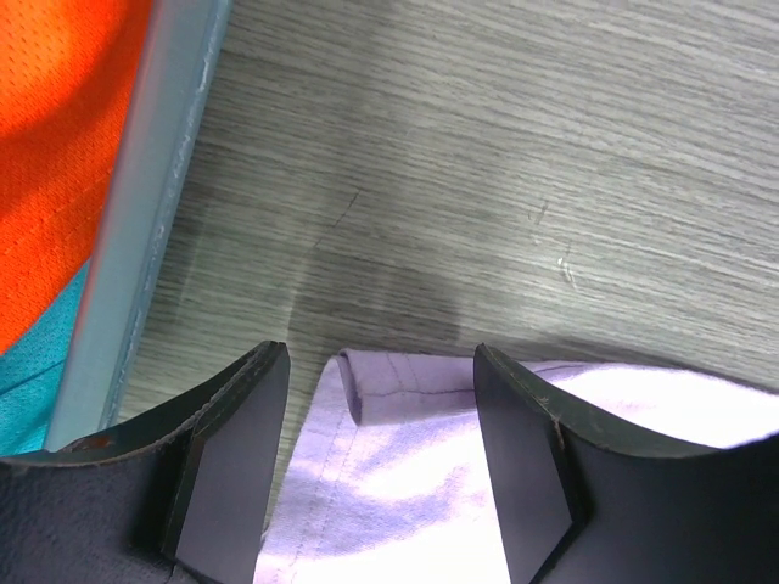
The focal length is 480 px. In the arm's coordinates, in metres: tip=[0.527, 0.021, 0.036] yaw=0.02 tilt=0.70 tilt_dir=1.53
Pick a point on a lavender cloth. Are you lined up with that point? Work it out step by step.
Lavender cloth: pixel (385, 501)
Going straight down, the gripper lands at: (377, 338)
Error right in the picture ≈ 0.003 m
Error up in the picture ≈ -0.064 m
Picture right, in the arm's axes = (cos(yaw), sin(yaw)) = (cos(0.02), sin(0.02)) = (1.000, 0.020)
Picture up, in the arm's axes = (-sin(yaw), cos(yaw)) = (-0.020, 1.000)
Move = error right × picture right + error up × picture up = 0.003 × (1.000, 0.020) + (-0.064) × (-0.020, 1.000) = (0.004, -0.064) m
New position = tip + move = (0.527, 0.021) + (0.004, -0.064) = (0.531, -0.043) m
Length of the move = √(0.004² + (-0.064)²) = 0.064 m
Lined up (within 0.02 m)? 0.064 ≥ 0.02, so no
